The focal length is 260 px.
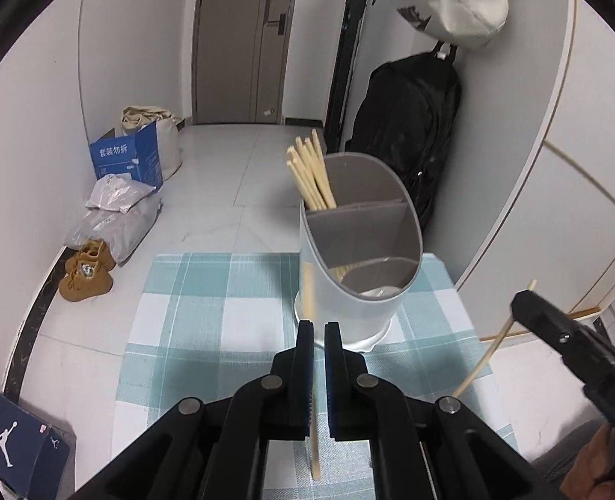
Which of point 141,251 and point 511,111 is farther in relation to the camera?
point 141,251

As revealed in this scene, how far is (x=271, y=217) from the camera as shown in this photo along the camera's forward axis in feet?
3.80

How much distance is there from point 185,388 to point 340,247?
0.691 ft

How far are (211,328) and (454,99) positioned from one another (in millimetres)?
518

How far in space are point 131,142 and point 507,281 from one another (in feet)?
4.59

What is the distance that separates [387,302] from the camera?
21.2 centimetres

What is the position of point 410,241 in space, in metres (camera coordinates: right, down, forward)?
(0.100, -0.009, 0.243)

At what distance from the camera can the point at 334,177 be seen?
239mm

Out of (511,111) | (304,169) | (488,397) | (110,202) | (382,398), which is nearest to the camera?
(382,398)

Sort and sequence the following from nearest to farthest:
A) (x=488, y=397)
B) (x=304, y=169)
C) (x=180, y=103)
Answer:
1. (x=304, y=169)
2. (x=488, y=397)
3. (x=180, y=103)

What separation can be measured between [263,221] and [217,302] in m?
0.85

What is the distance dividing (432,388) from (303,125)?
245.5cm

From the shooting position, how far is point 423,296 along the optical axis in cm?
34.8

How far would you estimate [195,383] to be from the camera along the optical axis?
22.7 centimetres

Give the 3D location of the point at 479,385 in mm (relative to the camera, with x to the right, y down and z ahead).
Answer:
(211, 164, 242)

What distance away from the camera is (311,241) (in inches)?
7.95

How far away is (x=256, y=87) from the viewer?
201.0 centimetres

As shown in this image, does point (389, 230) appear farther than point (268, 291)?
No

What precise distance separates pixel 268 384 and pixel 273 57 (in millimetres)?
2465

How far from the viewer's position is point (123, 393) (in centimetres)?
19.6

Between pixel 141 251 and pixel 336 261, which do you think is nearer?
pixel 336 261

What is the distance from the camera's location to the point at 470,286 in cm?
42.6

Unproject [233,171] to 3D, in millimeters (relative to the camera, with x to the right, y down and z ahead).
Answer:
(-435, -469, 1472)
